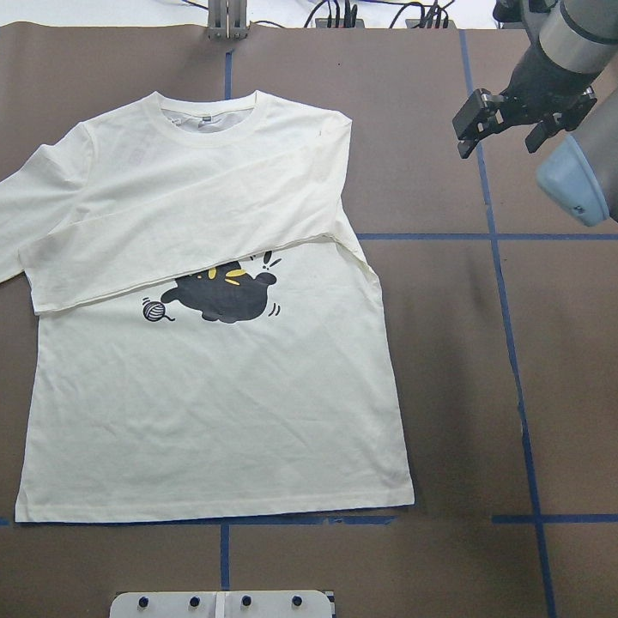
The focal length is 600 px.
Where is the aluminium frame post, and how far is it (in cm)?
(227, 19), 99.1 cm
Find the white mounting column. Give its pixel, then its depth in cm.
(272, 603), 71.1 cm
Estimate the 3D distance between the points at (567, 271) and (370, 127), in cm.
37.4
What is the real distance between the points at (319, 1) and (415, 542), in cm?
98.0
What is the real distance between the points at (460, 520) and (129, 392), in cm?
45.9
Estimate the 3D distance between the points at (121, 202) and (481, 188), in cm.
55.7
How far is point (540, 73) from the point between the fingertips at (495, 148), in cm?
16.1
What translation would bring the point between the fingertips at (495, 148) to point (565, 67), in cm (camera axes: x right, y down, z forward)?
-0.4, -3.4, -17.3
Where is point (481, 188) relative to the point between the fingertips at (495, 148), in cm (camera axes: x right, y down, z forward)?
4.9, 1.6, 16.9
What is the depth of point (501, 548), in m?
0.751
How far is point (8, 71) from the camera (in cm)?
99.0
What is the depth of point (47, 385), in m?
0.816
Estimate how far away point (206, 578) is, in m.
0.735
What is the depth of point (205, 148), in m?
0.943
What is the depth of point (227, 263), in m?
0.874
